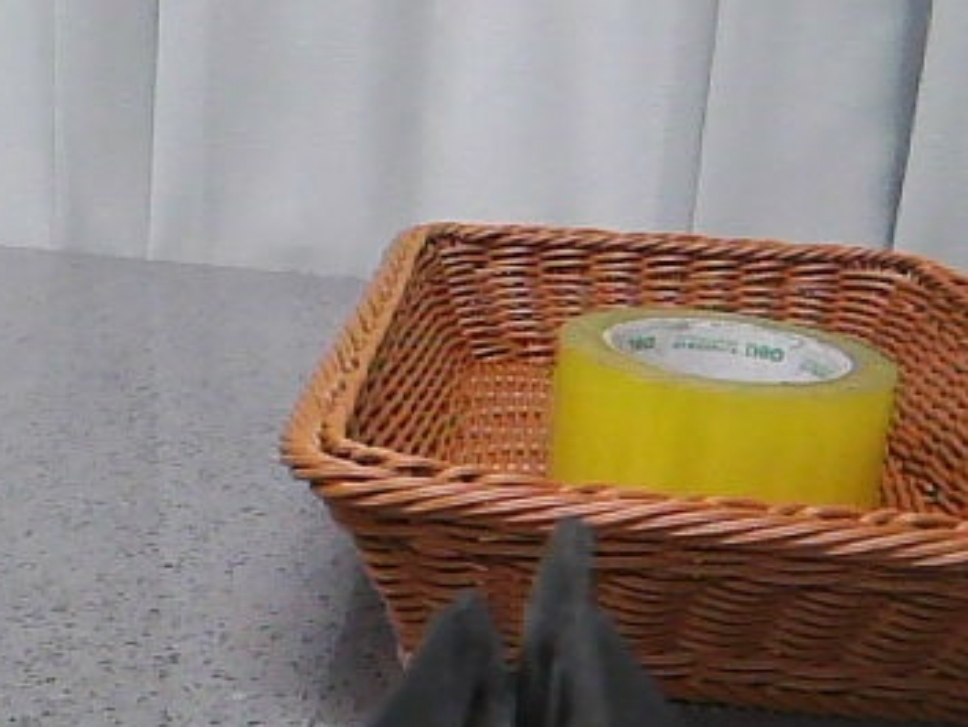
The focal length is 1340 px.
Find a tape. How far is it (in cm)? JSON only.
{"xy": [675, 401], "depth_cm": 39.6}
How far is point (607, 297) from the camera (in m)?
0.608
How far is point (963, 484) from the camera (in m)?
0.459
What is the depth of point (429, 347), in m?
0.523
